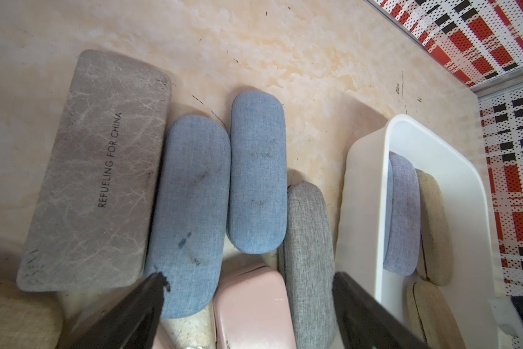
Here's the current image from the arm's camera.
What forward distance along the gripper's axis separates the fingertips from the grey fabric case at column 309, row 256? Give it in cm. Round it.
8 centimeters.
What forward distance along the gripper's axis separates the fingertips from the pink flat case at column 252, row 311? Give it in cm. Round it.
4 centimeters.
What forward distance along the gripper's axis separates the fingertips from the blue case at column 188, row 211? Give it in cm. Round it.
6 centimeters.
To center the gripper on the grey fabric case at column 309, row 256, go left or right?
Right.
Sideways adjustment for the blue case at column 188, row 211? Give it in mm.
45 millimeters to the left.
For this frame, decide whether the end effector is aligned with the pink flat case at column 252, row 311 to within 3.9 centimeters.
No.
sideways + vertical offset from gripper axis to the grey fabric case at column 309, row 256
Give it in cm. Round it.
6 centimeters to the right, 7 centimeters down.
